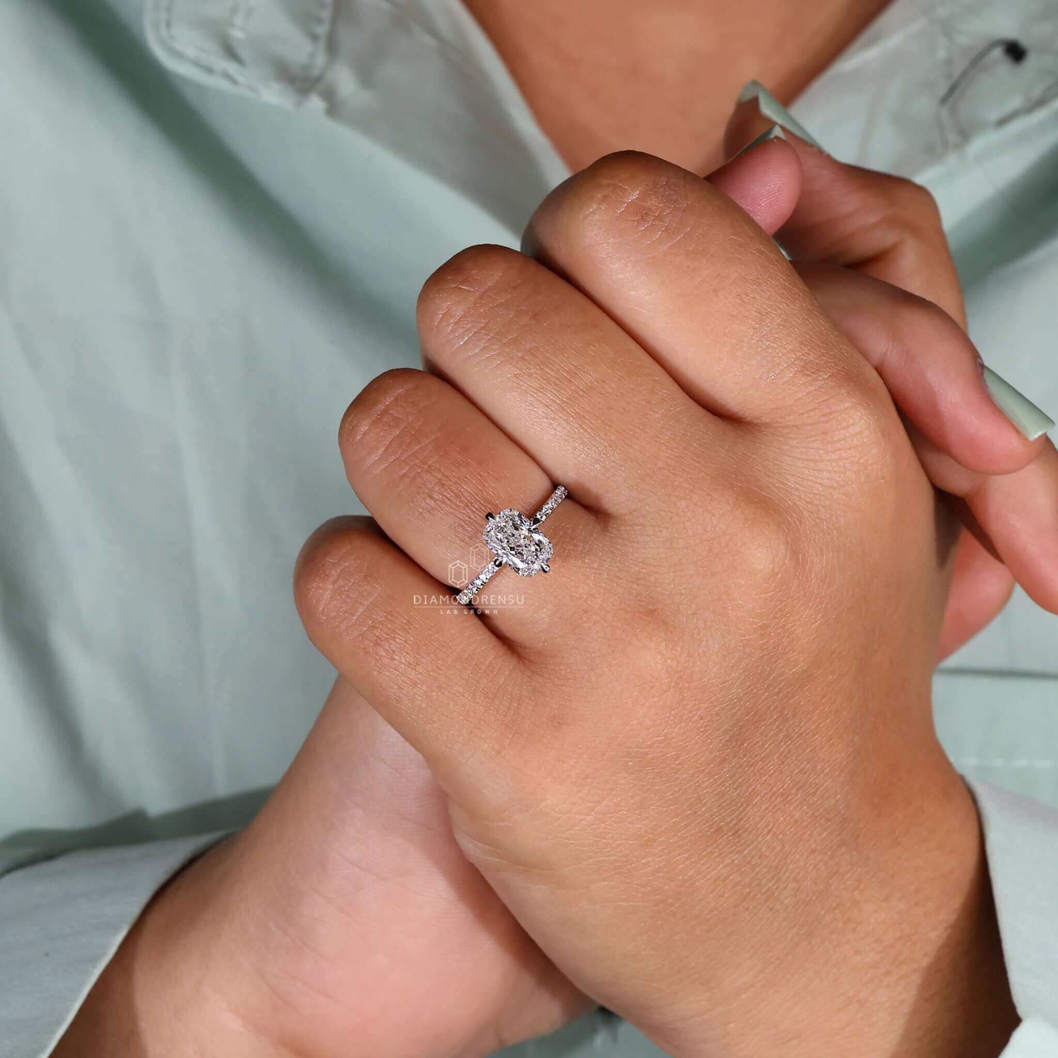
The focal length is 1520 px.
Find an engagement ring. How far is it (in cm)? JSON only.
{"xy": [515, 544], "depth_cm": 18.6}
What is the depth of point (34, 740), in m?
0.265
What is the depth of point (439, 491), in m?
0.189
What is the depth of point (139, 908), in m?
0.237
